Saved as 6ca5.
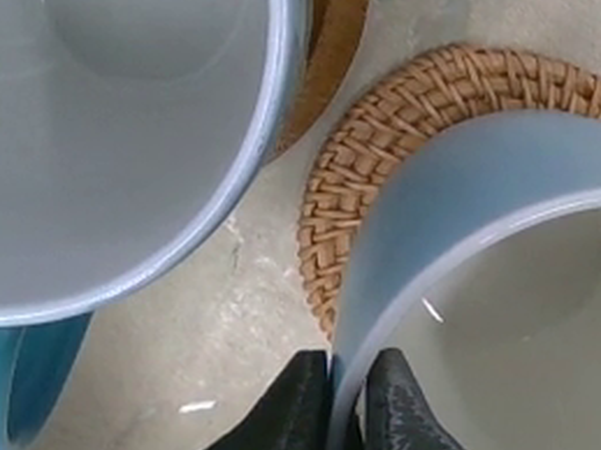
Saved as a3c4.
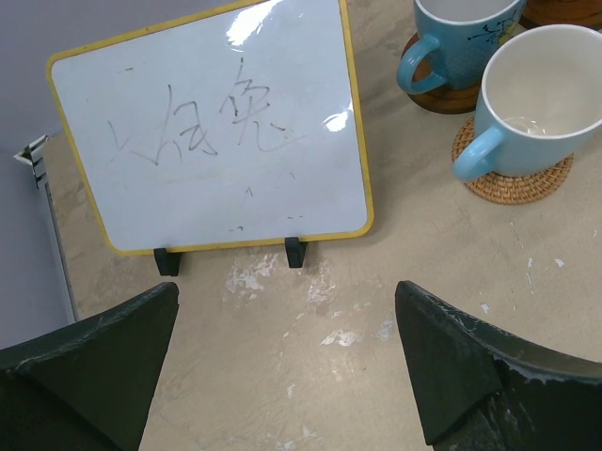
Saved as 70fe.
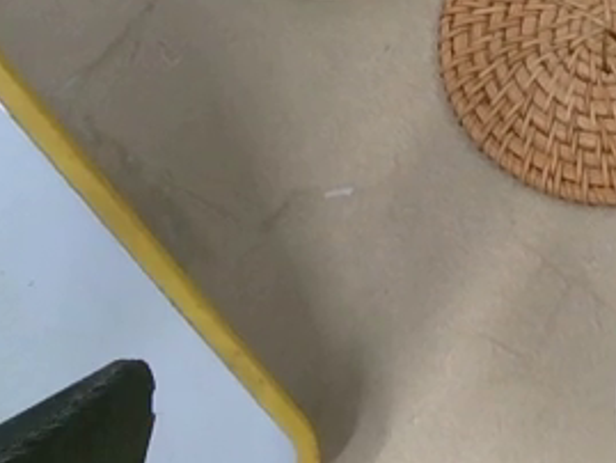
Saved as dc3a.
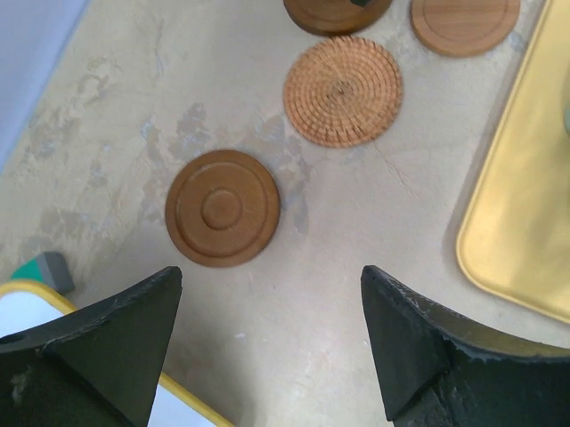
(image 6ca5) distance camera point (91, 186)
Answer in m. Around 0.157 m
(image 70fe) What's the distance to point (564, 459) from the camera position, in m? Around 0.249 m
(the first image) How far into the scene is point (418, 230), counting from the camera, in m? Around 0.132 m
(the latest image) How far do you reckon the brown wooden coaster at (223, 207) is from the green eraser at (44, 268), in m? Around 0.188 m
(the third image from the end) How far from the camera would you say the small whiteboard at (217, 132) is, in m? Around 0.336 m
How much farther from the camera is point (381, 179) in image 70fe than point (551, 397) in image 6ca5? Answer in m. 0.068 m
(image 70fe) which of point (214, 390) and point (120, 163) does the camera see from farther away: Point (120, 163)
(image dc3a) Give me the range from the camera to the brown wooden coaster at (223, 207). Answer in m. Around 0.321 m
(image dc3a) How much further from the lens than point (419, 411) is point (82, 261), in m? Around 0.262 m
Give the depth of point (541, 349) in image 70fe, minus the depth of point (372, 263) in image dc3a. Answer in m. -0.043 m
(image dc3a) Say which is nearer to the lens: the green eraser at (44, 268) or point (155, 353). Point (155, 353)
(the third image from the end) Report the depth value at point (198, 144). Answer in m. Around 0.345 m
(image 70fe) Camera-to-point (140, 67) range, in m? Around 0.298 m
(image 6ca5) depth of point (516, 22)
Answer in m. Around 0.213 m
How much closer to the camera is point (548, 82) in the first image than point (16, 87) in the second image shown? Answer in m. 0.269 m
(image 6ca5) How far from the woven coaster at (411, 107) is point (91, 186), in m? Around 0.089 m
